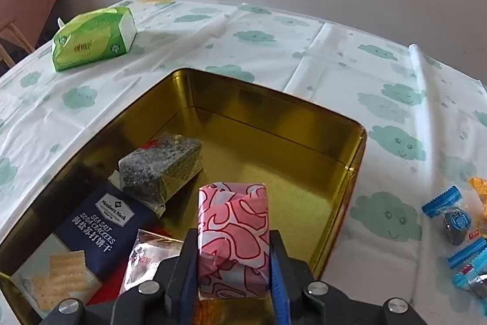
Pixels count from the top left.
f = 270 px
**Question:** How broad is the pink-wrapped snack? Tell me briefly.
**Answer:** In reality, the pink-wrapped snack is 28 millimeters wide.

**Question:** The pink-wrapped snack — depth? Tell me briefly.
**Answer:** The scene depth at the pink-wrapped snack is 112 millimeters.

